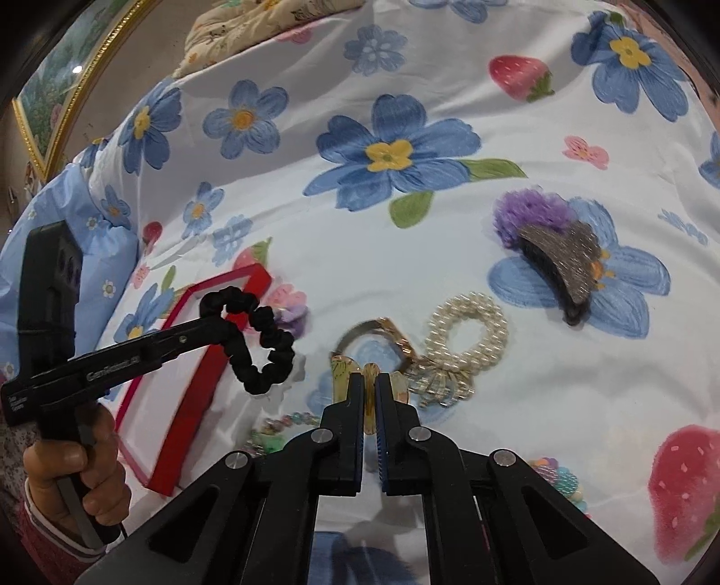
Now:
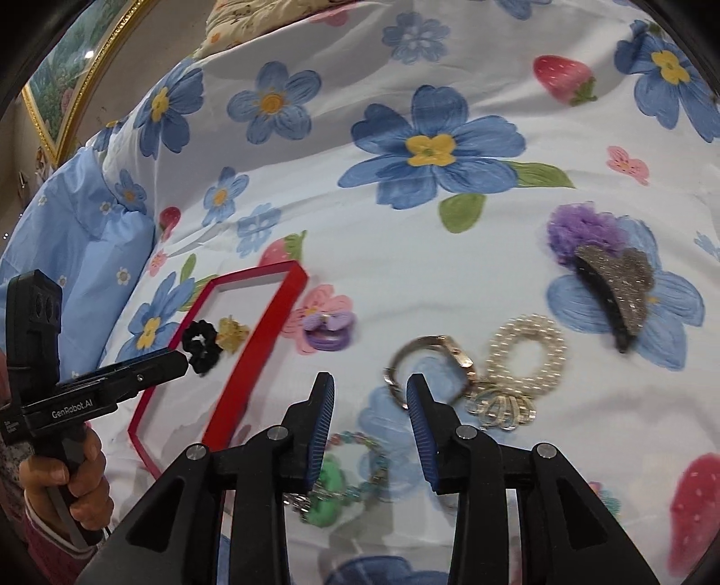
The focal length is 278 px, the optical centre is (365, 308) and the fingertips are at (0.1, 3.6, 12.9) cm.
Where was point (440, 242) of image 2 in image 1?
[389, 237]
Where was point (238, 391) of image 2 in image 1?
[205, 384]
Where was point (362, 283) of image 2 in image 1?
[317, 279]
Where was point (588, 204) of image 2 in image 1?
[535, 188]
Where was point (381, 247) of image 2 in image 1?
[336, 246]
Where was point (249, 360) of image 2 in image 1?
[214, 356]
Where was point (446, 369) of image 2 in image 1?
[388, 351]
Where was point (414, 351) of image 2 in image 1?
[358, 336]
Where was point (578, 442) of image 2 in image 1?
[523, 416]
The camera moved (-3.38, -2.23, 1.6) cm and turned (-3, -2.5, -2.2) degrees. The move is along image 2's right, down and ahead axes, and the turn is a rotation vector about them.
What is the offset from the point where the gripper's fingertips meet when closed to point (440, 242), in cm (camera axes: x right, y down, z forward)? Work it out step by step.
Same point in image 1: (389, 237)
Lens distortion: too large to triangulate
Depth by eye ≈ 26.0 cm
Right of the camera ≈ 7.4 cm
Down from the camera ≈ -6.4 cm
Offset = (right, down, depth) - fingertips = (7.4, -6.4, 26.0) - (0.1, 3.6, 12.9) = (7.3, -10.0, 13.1) cm
Would the fingertips close on that exact spot? no
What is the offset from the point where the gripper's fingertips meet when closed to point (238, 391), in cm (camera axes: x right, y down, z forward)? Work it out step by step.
Same point in image 1: (205, 384)
Lens distortion: noticeable, but triangulation still works here
Without the rotation = (205, 384) rotated by (3, 2.5, 2.2) degrees = (220, 361)
Parallax in y = 361 - 391 = -30 px
Pixels from centre = 361 - 308 = 53 px
Depth = (focal length × move down - pixels from centre × move ahead) / parallax = (278 × (-2.23) - 53 × 1.6) / (-30) = (-619.94 - 84.8) / (-30) = -704.74 / (-30) = 23.5 cm
Right of the camera ≈ -12.0 cm
Down from the camera ≈ 7.9 cm
Offset = (right, down, depth) - fingertips = (-12.0, 7.9, 23.5) - (0.1, 3.6, 12.9) = (-12.1, 4.3, 10.6) cm
Would the fingertips close on that exact spot? no
